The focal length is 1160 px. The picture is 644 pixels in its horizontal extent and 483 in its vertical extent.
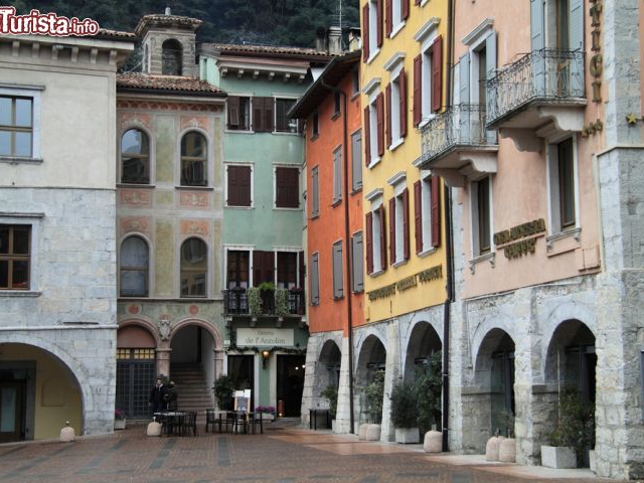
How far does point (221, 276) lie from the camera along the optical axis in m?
40.1

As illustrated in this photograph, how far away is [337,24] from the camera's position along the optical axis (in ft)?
202

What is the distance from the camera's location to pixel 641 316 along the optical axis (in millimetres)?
17191

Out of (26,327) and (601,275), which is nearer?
(601,275)

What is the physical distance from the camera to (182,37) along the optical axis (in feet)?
150

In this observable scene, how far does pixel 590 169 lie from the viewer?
18.3 metres

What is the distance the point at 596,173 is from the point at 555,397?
14.1 feet

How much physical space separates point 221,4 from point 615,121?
61215 mm

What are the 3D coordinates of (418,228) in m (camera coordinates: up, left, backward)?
(0.29, -2.25, -27.23)

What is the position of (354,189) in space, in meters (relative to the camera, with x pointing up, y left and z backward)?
(1.52, -0.96, -34.07)

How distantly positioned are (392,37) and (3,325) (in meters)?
14.2

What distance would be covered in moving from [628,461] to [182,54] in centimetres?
3198

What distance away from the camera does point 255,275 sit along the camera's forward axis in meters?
40.5

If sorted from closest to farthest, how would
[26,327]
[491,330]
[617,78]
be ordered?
1. [617,78]
2. [491,330]
3. [26,327]

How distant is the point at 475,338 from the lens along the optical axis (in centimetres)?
2347

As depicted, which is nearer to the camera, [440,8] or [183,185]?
[440,8]

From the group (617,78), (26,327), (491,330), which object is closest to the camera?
(617,78)

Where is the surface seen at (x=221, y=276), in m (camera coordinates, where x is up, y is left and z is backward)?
(-1.20, 3.46, -40.12)

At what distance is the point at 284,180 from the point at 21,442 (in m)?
13.0

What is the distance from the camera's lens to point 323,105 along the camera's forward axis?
125 ft

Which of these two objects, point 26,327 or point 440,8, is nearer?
point 440,8

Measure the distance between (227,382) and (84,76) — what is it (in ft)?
35.8

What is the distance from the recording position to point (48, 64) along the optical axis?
35322 millimetres
